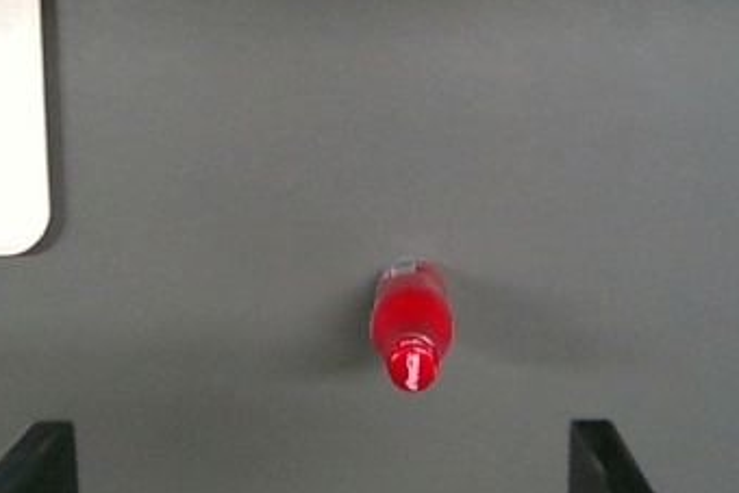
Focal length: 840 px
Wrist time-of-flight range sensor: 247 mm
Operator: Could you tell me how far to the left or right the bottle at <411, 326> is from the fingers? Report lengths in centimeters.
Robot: right by 3.4
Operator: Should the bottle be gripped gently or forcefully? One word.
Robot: Gently
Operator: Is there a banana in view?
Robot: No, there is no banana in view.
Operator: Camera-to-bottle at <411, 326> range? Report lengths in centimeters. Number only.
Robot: 48.5
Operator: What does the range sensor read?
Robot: The range sensor reads 247 mm.
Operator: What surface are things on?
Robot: A plain grey surface
